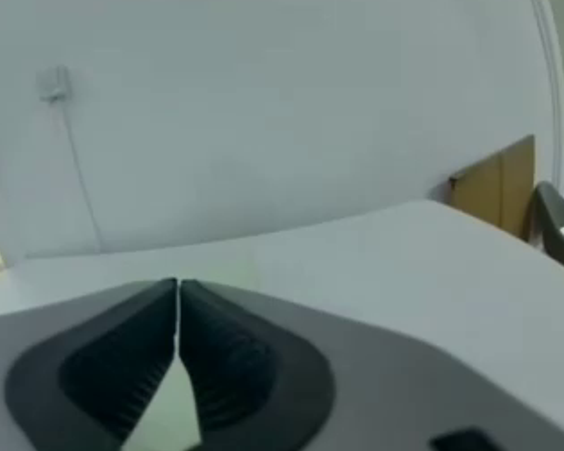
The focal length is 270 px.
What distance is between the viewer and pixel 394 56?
2.223 feet

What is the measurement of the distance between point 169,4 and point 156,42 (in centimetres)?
10.7

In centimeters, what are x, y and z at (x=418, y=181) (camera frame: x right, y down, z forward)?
(41.7, -11.3, 83.5)

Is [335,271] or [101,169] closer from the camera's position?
[335,271]

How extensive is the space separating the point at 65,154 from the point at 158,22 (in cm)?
44.5

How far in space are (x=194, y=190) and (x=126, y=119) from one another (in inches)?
10.23

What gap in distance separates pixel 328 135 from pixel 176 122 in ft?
1.31

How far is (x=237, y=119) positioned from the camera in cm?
62.5

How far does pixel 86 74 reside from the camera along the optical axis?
478 mm

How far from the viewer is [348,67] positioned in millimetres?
651

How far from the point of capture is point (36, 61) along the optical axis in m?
0.42

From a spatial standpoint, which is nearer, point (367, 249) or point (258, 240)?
point (367, 249)

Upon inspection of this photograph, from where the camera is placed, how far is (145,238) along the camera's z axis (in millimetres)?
689

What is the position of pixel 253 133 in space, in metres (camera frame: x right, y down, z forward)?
(-0.064, -0.227, 0.650)

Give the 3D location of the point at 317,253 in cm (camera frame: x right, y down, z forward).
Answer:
(7.1, 5.5, 57.3)

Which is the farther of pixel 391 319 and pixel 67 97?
pixel 67 97

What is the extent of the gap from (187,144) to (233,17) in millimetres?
350

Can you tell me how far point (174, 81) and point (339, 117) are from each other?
44.0 cm

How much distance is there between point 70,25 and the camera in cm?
41.0

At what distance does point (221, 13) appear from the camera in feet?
1.69

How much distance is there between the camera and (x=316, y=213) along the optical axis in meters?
0.77
